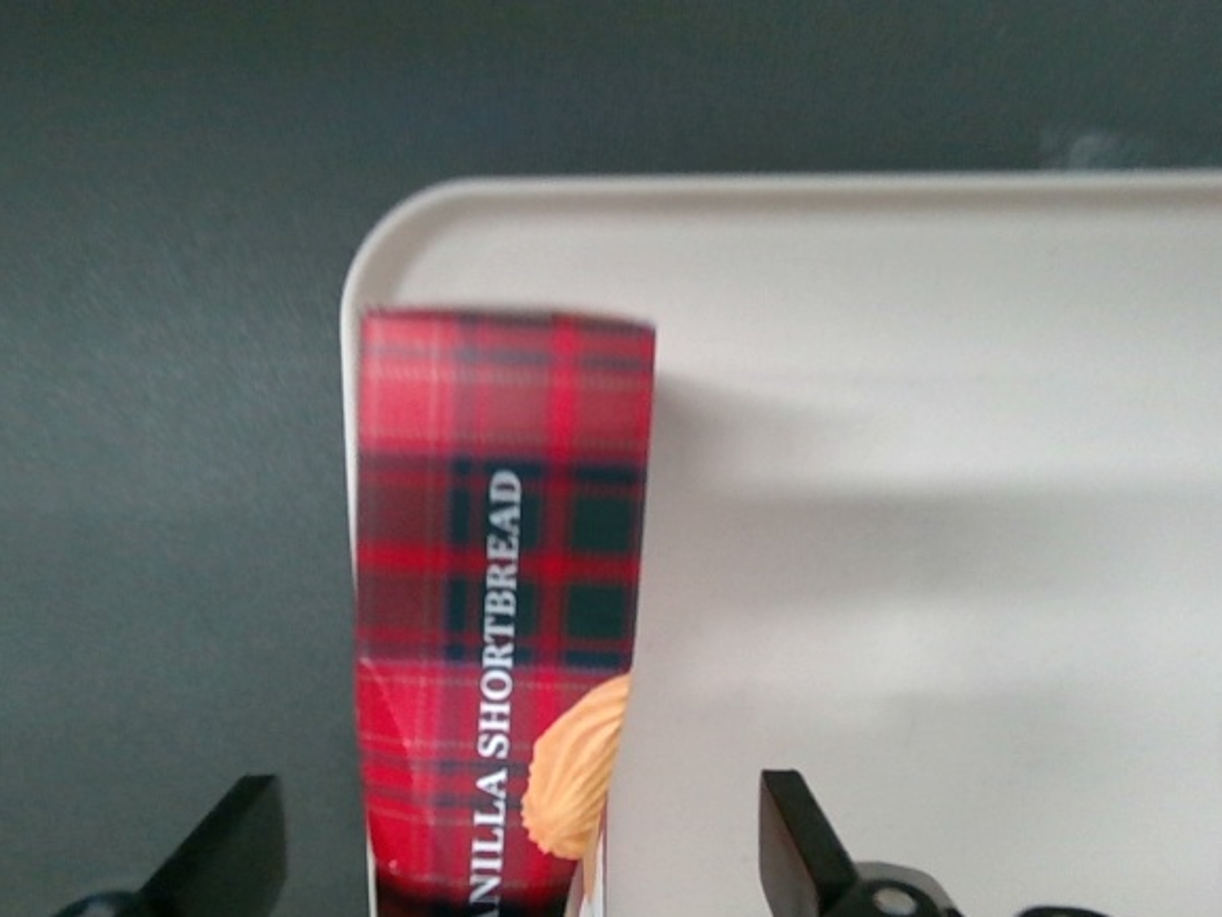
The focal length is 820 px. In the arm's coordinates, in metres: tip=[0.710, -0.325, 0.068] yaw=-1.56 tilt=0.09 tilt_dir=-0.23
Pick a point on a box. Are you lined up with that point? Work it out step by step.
Box: at (498, 631)
Going straight down, the gripper lands at: (516, 778)
Gap right in the picture ~ -0.001 m
Gap up in the picture ~ 0.036 m
Picture right, in the arm's axes = (cos(yaw), sin(yaw)) = (cos(-1.56), sin(-1.56)) = (0.011, -1.000)
Picture up, in the arm's axes = (-sin(yaw), cos(yaw)) = (1.000, 0.011)
Move = gap right * picture right + gap up * picture up = -0.001 * (0.011, -1.000) + 0.036 * (1.000, 0.011) = (0.036, 0.001) m
Goal = tip + move = (0.710, -0.325) + (0.036, 0.001) = (0.746, -0.324) m
Length of the move = sqrt(0.036**2 + 0.001**2) = 0.036 m
Lined up (within 0.02 m)? 0.036 >= 0.02, so no
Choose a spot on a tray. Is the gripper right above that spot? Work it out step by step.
Tray: at (949, 530)
Going straight down, the gripper lands at: (516, 778)
Gap right in the picture ~ 0.117 m
Gap up in the picture ~ 0.043 m
Picture right, in the arm's axes = (cos(yaw), sin(yaw)) = (cos(-1.56), sin(-1.56)) = (0.011, -1.000)
Picture up, in the arm's axes = (-sin(yaw), cos(yaw)) = (1.000, 0.011)
Move = gap right * picture right + gap up * picture up = 0.117 * (0.011, -1.000) + 0.043 * (1.000, 0.011) = (0.044, -0.117) m
Goal = tip + move = (0.710, -0.325) + (0.044, -0.117) = (0.754, -0.442) m
Length of the move = sqrt(0.044**2 + (-0.117)**2) = 0.125 m
Lined up (within 0.02 m)? 0.125 >= 0.02, so no
